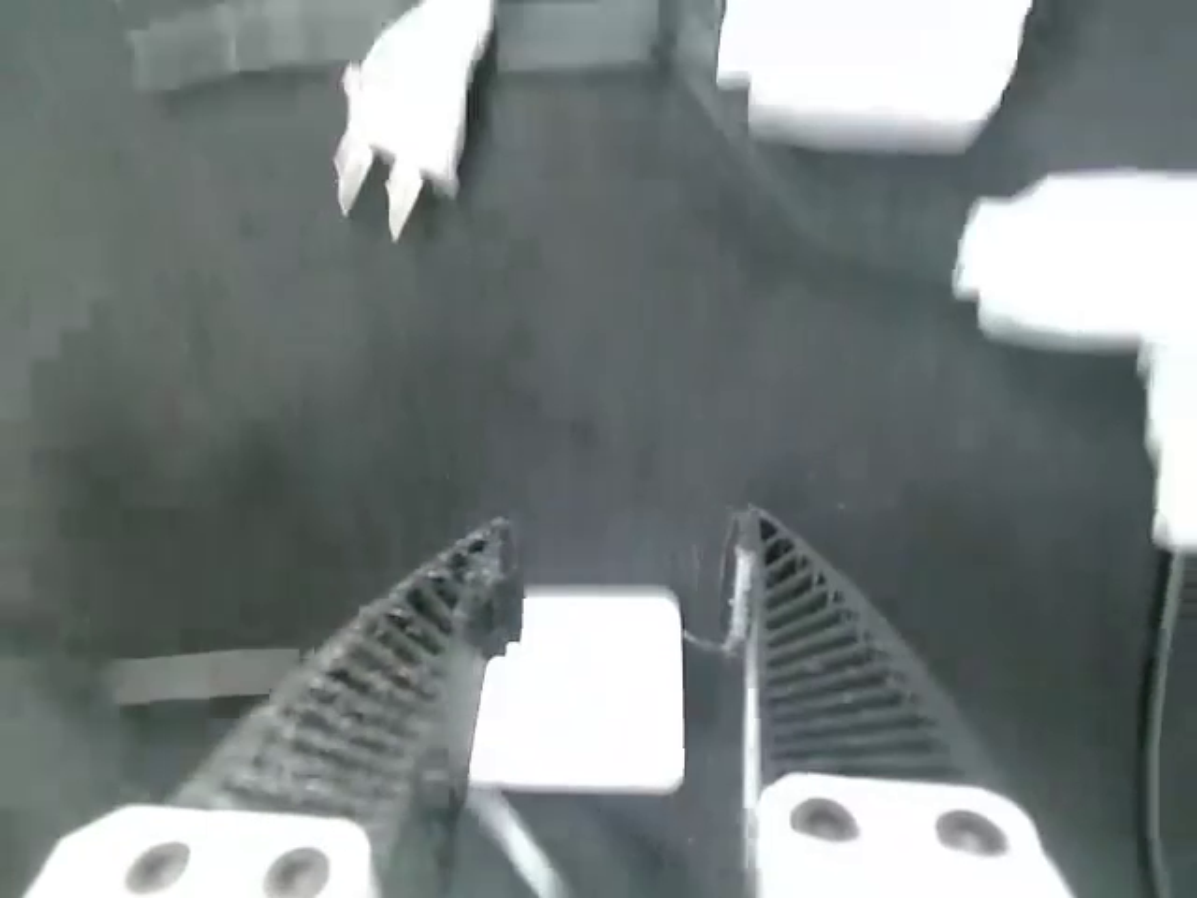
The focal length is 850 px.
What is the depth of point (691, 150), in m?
0.190
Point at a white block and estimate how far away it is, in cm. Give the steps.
Location: (582, 711)
Edges: (576, 586), (576, 792)
Size in pixels = 792 − 586 = 206 px
Physical size ≈ 4.1 cm
Distance = focal length × physical size ÷ size in pixels = 850 × 4.1 ÷ 206 = 16.9 cm
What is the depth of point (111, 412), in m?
0.198
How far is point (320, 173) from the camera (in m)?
0.197
